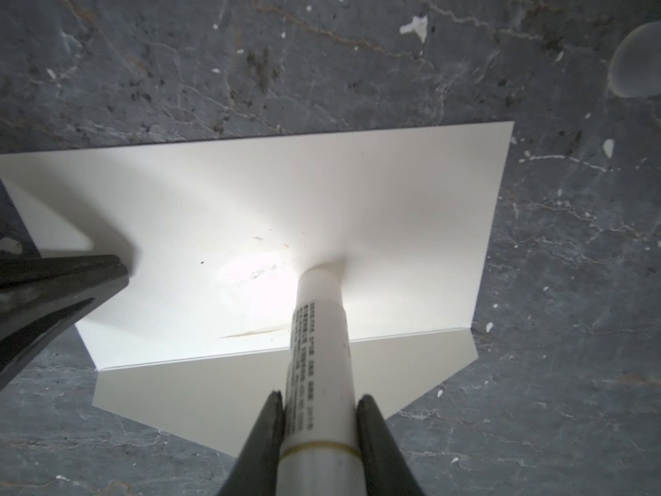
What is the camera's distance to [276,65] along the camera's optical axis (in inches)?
4.29

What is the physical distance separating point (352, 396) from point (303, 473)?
0.029m

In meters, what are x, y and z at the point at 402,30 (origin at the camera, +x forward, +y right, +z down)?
(0.110, 0.028, -0.080)

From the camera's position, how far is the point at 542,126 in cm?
13.1

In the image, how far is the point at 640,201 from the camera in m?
0.153

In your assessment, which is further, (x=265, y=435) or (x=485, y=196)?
(x=485, y=196)

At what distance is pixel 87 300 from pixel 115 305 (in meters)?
0.025

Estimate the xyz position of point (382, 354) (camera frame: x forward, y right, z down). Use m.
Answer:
(0.173, 0.032, 0.062)

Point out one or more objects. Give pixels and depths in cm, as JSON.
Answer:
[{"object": "envelope", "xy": [245, 201], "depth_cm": 12.6}, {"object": "white glue stick", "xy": [321, 327], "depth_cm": 10.9}]

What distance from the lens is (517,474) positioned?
0.248 metres

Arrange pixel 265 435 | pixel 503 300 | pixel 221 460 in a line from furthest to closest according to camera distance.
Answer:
pixel 221 460 → pixel 503 300 → pixel 265 435

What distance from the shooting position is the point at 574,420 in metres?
0.225

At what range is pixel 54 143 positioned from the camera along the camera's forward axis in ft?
0.360

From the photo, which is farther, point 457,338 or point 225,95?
point 457,338

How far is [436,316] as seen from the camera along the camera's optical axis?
0.168 m

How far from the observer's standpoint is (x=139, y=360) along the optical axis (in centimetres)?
15.4

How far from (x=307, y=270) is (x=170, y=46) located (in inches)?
4.06

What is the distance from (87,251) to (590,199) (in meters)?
0.252
